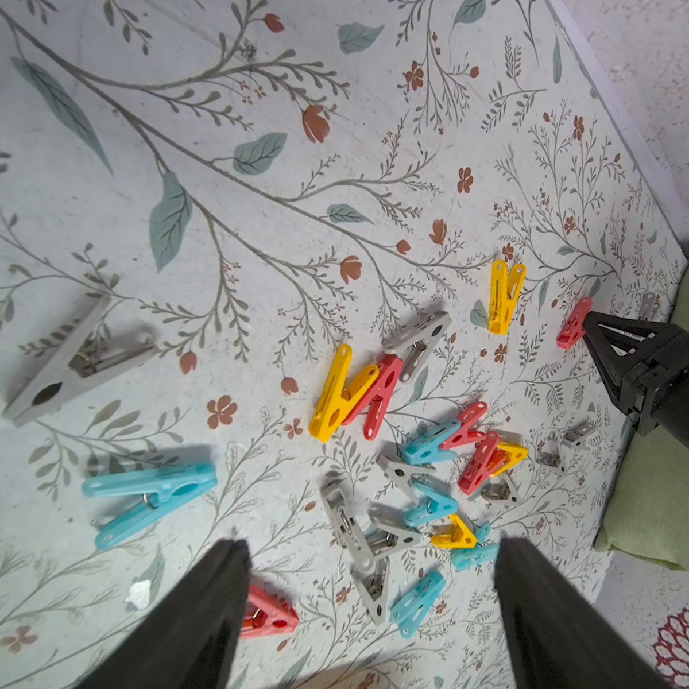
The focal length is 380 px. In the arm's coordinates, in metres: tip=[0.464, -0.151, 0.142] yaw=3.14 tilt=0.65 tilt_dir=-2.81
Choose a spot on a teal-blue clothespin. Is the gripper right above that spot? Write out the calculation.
Teal-blue clothespin: at (410, 608)
Going straight down, the gripper lands at: (229, 383)
Error right in the picture ≈ 0.127 m
Error up in the picture ≈ -0.226 m
Picture right, in the arm's axes = (cos(yaw), sin(yaw)) = (cos(3.14), sin(3.14)) = (-1.000, 0.002)
Picture up, in the arm's axes = (-sin(yaw), cos(yaw)) = (-0.002, -1.000)
Move = error right * picture right + error up * picture up = 0.127 * (-1.000, 0.002) + (-0.226) * (-0.002, -1.000) = (-0.127, 0.226) m
Goal = tip + move = (0.464, -0.151) + (-0.127, 0.226) = (0.337, 0.075) m
Length of the move = sqrt((-0.127)^2 + 0.226^2) = 0.259 m
Lined up (within 0.02 m)? 0.259 >= 0.02, so no
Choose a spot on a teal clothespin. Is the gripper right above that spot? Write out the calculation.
Teal clothespin: at (437, 506)
Going straight down, the gripper lands at: (229, 383)
Error right in the picture ≈ 0.147 m
Error up in the picture ≈ -0.133 m
Picture right, in the arm's axes = (cos(yaw), sin(yaw)) = (cos(3.14), sin(3.14)) = (-1.000, 0.002)
Picture up, in the arm's axes = (-sin(yaw), cos(yaw)) = (-0.002, -1.000)
Move = error right * picture right + error up * picture up = 0.147 * (-1.000, 0.002) + (-0.133) * (-0.002, -1.000) = (-0.147, 0.133) m
Goal = tip + move = (0.464, -0.151) + (-0.147, 0.133) = (0.317, -0.018) m
Length of the move = sqrt((-0.147)^2 + 0.133^2) = 0.198 m
Lined up (within 0.02 m)? 0.198 >= 0.02, so no
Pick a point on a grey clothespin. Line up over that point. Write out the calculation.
Grey clothespin: at (58, 383)
Going straight down, the gripper lands at: (229, 383)
Error right in the picture ≈ -0.067 m
Error up in the picture ≈ 0.019 m
Picture right, in the arm's axes = (cos(yaw), sin(yaw)) = (cos(3.14), sin(3.14)) = (-1.000, 0.002)
Picture up, in the arm's axes = (-sin(yaw), cos(yaw)) = (-0.002, -1.000)
Move = error right * picture right + error up * picture up = -0.067 * (-1.000, 0.002) + 0.019 * (-0.002, -1.000) = (0.067, -0.019) m
Goal = tip + move = (0.464, -0.151) + (0.067, -0.019) = (0.531, -0.170) m
Length of the move = sqrt(0.067^2 + (-0.019)^2) = 0.070 m
Already lined up (within 0.02 m)? 0.070 >= 0.02, so no
